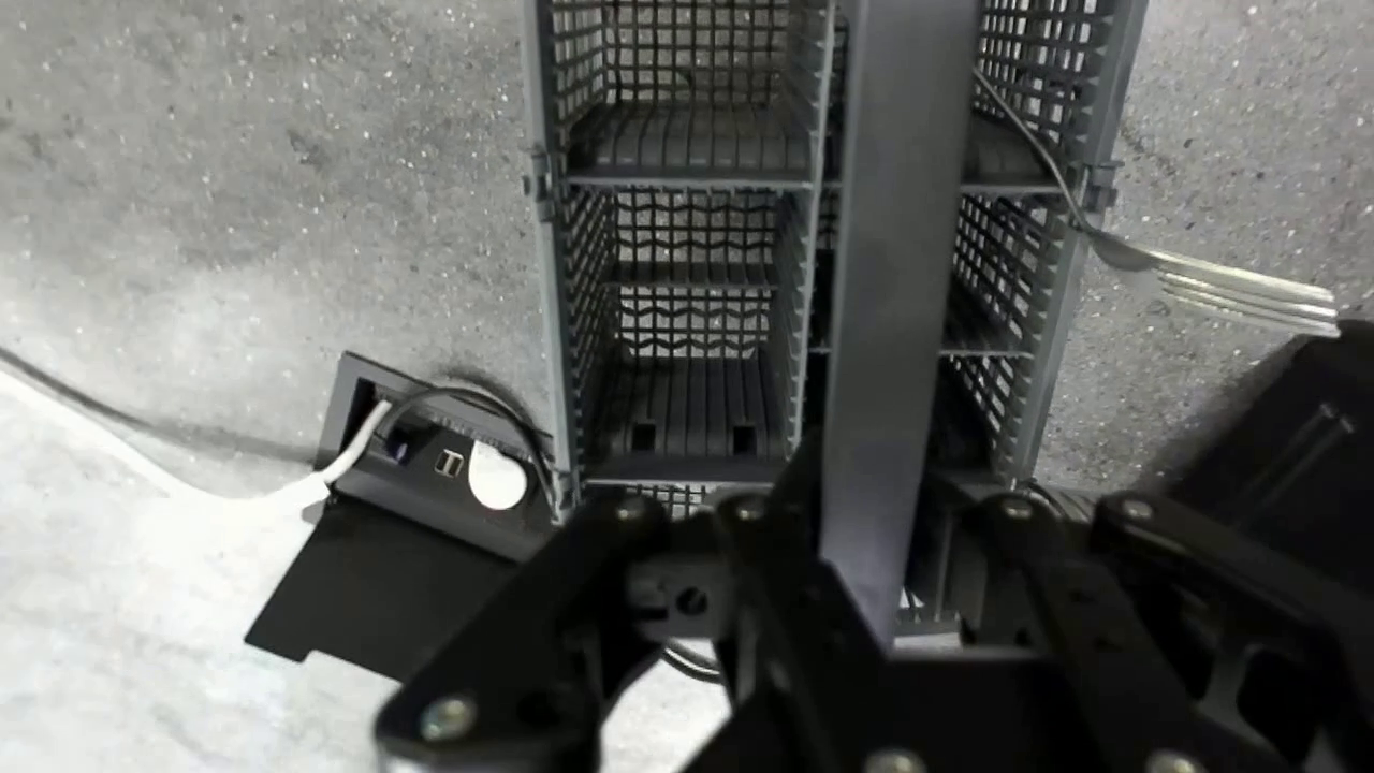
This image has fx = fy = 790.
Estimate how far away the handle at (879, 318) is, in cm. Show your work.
Actual span ≈ 1.8 cm
Opposite edges: (833, 316), (942, 323)
Span in the image = √((942 - 833)² + (323 - 316)²) = 109 px
Distance from the camera = focal length · actual span / span in the image = 790 · 1.8 / 109 = 13.0 cm
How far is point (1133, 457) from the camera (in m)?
0.455
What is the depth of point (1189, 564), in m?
0.114
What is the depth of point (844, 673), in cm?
8.3
